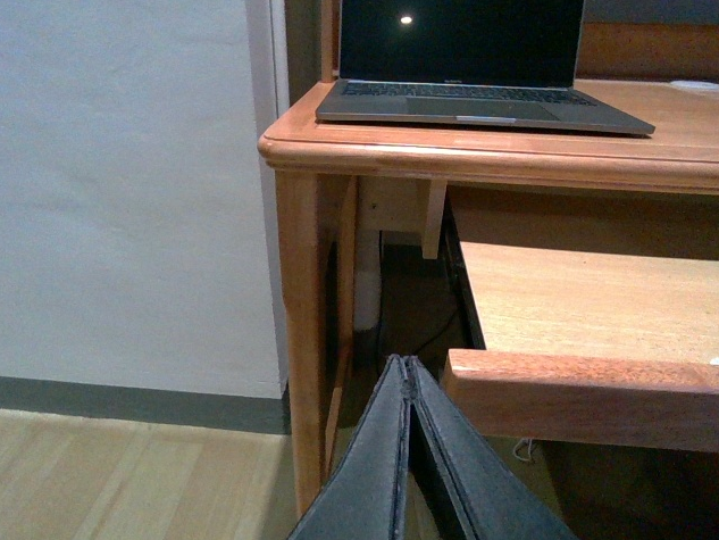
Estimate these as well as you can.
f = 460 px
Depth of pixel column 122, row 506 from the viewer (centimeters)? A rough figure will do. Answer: 83cm
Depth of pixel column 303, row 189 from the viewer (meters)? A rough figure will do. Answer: 0.38m
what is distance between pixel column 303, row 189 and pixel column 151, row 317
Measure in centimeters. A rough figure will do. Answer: 59cm
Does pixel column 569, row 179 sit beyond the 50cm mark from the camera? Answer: No
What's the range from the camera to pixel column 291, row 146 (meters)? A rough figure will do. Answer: 0.36m
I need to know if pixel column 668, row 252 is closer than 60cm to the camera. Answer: Yes
